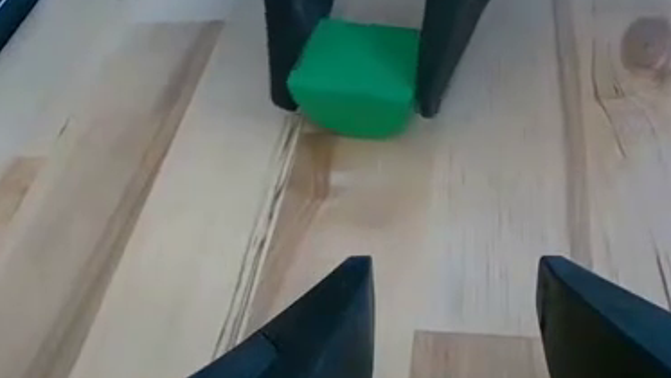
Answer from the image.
[request] How wide does the hand have to open to take the small green block?
[reply] Approximately 3.6 cm.
